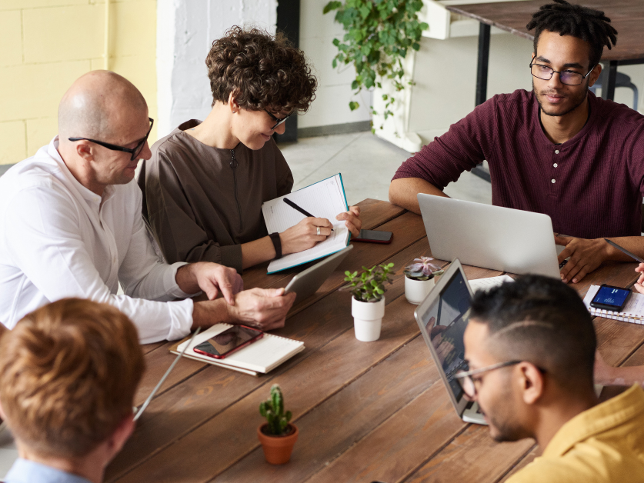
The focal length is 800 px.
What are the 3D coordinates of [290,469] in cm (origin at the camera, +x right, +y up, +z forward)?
(-5, -40, 139)

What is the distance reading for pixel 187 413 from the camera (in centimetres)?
155

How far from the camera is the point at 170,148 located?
2323 millimetres

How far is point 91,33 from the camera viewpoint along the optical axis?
4.82 m

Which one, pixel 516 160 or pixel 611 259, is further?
pixel 516 160

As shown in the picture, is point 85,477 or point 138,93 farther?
point 138,93

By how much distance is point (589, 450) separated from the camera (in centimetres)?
115

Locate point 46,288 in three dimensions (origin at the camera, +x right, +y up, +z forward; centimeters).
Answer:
(-64, -11, 183)

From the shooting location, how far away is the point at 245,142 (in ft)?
7.79

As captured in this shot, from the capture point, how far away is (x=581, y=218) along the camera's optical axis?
8.81ft

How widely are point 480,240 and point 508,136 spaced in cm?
66

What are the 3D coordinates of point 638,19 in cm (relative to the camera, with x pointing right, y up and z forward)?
(172, 121, 449)

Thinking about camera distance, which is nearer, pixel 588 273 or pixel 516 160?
pixel 588 273

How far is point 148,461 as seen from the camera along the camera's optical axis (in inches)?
55.2

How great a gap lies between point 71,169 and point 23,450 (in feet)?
3.62

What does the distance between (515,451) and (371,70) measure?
13.5 feet

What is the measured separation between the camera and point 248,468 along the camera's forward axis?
139 centimetres

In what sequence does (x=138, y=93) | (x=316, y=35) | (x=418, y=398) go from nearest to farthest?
(x=418, y=398)
(x=138, y=93)
(x=316, y=35)

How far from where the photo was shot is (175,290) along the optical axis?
2.13 m

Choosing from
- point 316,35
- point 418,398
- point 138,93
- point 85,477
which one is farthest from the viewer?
point 316,35

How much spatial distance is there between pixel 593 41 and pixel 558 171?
42 cm

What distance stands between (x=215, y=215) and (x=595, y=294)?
107cm

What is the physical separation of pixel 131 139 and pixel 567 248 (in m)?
1.19
